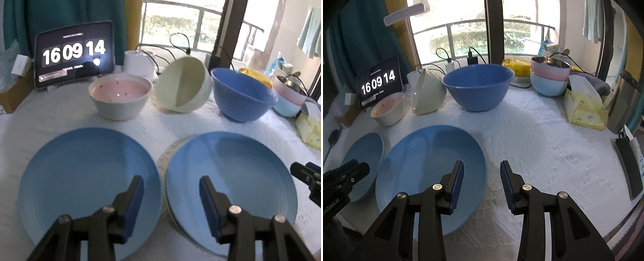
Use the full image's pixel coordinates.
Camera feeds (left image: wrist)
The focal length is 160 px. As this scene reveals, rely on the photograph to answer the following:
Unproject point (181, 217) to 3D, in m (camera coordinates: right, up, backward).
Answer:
(0.023, -0.098, -0.155)

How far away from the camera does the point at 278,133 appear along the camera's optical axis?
314mm

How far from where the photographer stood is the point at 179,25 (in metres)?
1.638

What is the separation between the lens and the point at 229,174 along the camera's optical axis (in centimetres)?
21.3

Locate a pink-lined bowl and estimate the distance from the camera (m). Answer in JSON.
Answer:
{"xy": [120, 96], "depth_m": 0.330}

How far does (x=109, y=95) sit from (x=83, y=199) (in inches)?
8.62

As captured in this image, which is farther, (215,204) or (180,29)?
(180,29)

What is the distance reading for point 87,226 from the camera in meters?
0.065

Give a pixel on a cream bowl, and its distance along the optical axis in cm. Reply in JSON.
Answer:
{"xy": [183, 84], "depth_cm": 34.8}

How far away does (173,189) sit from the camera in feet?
0.572

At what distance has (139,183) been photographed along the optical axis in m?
0.106

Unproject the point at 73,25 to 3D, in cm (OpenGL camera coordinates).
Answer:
(-26.0, 31.2, -32.9)

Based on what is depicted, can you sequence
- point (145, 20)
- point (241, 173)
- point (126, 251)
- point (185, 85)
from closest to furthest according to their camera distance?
point (126, 251), point (241, 173), point (185, 85), point (145, 20)

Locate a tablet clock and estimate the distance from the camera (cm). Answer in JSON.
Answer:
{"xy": [74, 53], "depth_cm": 35.7}

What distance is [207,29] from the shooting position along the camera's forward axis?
1688 mm

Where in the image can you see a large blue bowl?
[242,93]

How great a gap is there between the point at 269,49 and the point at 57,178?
259.3 cm

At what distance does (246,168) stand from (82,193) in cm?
24.5

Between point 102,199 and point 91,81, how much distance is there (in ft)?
1.119

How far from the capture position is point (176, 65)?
12.71 inches

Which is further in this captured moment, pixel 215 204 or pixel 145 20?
pixel 145 20
